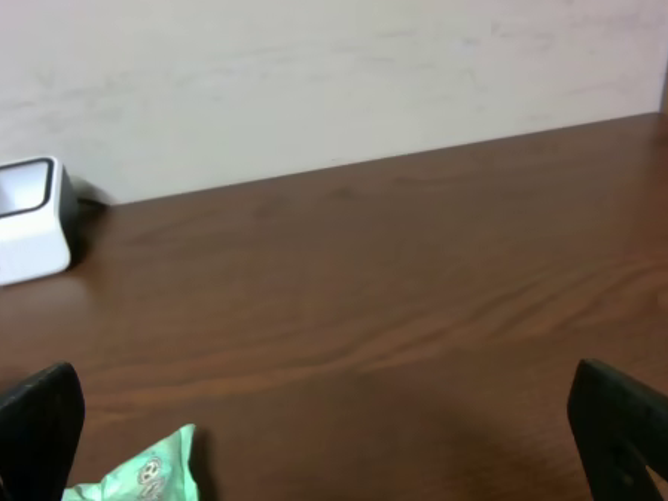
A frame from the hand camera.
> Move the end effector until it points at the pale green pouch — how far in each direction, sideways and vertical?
8.7 centimetres left and 14.9 centimetres down
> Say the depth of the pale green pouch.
24.9 centimetres
